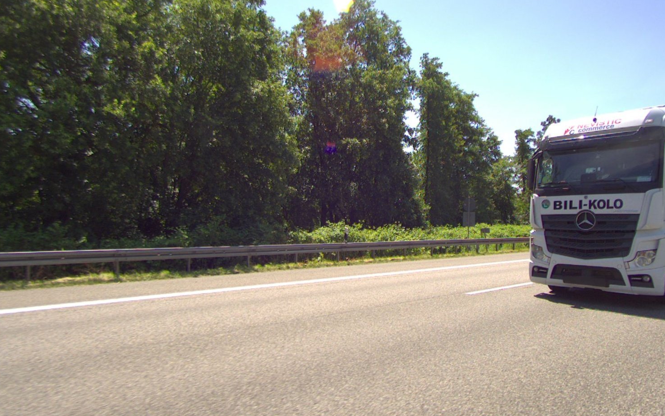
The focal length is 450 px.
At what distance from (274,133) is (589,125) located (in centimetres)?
1493

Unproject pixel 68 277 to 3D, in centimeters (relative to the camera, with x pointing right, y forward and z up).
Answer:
(-665, 1118, -168)

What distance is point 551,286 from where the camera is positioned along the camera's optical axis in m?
10.4

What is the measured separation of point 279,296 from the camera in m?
8.84

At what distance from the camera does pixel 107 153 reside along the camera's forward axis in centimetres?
1507

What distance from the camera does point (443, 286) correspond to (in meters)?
10.4

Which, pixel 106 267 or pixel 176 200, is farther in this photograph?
pixel 176 200

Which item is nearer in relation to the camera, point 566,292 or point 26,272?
point 566,292

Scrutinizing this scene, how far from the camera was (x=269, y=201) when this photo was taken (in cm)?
2111

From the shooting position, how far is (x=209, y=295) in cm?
917

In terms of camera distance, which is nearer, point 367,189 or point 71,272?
point 71,272

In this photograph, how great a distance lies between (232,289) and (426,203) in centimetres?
3600

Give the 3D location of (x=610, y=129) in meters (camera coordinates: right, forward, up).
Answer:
(5.43, 8.77, 1.47)

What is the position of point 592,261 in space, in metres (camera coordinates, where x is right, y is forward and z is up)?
(5.09, 8.71, -1.01)

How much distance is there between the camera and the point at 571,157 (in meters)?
10.6

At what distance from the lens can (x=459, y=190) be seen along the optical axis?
52892 mm

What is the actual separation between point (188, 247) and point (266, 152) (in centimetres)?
784

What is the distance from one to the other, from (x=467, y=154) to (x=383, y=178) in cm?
3330

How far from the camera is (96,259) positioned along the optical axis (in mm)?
11396

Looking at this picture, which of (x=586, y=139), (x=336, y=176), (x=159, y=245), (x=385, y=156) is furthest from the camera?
(x=385, y=156)

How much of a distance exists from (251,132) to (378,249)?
25.5ft

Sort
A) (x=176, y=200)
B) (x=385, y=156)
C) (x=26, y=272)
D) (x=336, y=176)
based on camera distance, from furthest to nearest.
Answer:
(x=385, y=156), (x=336, y=176), (x=176, y=200), (x=26, y=272)

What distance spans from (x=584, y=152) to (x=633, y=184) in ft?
8.31
